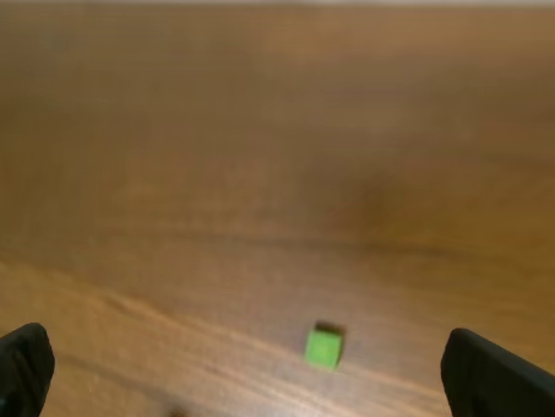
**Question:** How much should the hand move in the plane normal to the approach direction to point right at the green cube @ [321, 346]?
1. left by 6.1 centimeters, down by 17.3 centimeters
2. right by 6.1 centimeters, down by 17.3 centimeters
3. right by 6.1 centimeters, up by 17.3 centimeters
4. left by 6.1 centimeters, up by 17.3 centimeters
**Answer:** 2. right by 6.1 centimeters, down by 17.3 centimeters

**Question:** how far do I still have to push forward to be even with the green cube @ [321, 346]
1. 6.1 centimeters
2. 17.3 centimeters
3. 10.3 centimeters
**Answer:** 2. 17.3 centimeters

